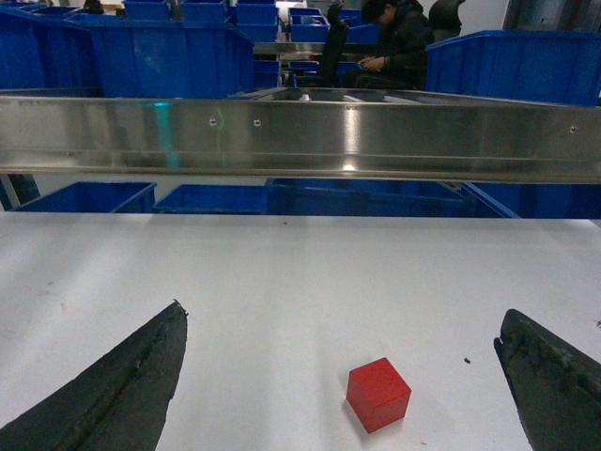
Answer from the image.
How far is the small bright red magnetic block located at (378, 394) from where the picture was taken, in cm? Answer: 27.6 cm
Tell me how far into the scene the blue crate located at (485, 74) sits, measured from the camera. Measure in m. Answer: 0.921 m
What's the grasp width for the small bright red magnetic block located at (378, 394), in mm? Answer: 45 mm
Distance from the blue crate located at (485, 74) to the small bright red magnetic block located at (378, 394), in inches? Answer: 35.7 in
